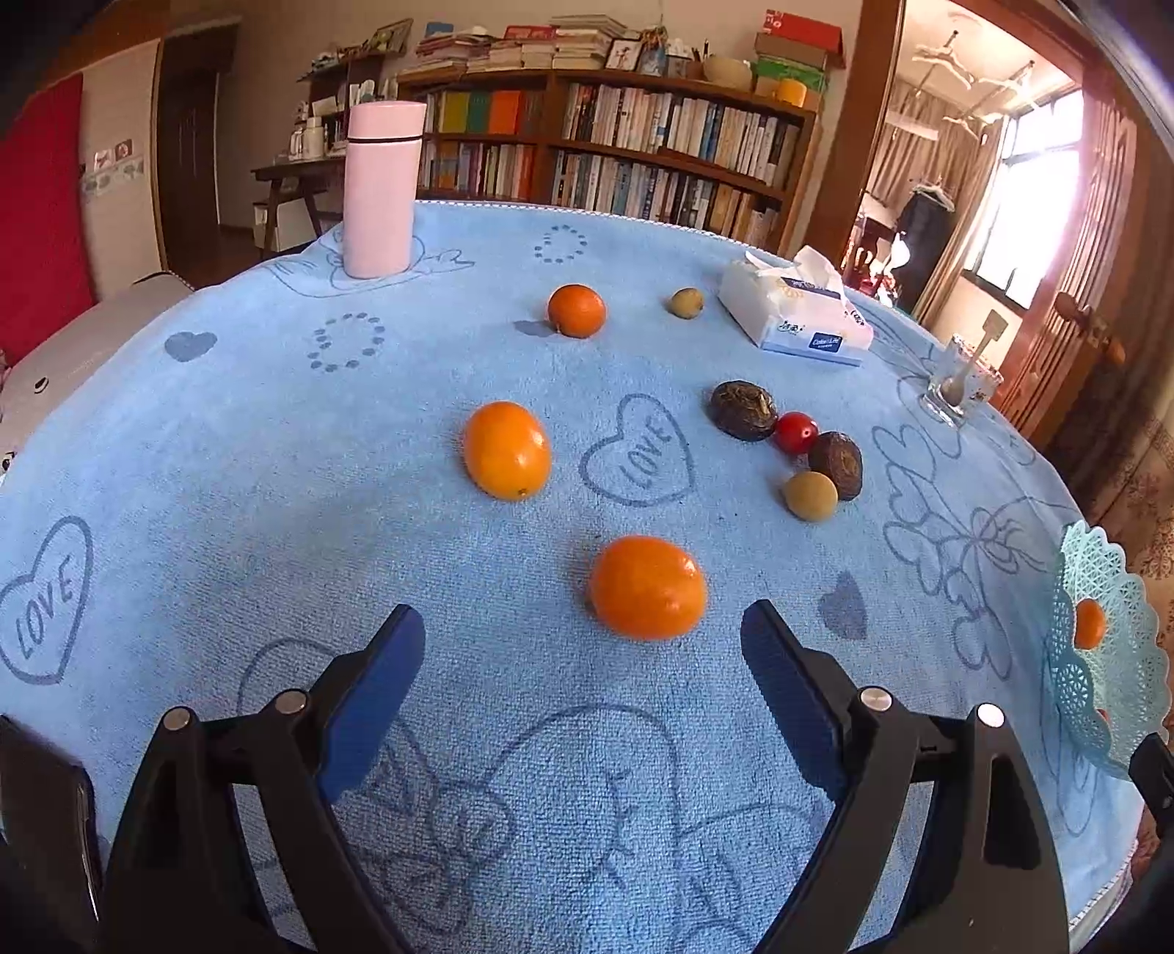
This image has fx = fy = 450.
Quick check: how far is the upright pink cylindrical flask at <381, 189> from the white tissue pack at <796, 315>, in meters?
Approximately 0.347 m
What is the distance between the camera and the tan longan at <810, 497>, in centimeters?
Approximately 20.2 cm
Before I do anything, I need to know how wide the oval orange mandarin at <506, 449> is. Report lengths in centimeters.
Approximately 3.5 cm
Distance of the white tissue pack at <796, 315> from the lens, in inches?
Approximately 12.2 in
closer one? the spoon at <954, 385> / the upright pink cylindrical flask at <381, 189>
The upright pink cylindrical flask
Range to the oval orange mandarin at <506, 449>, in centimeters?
Approximately 17.5 cm
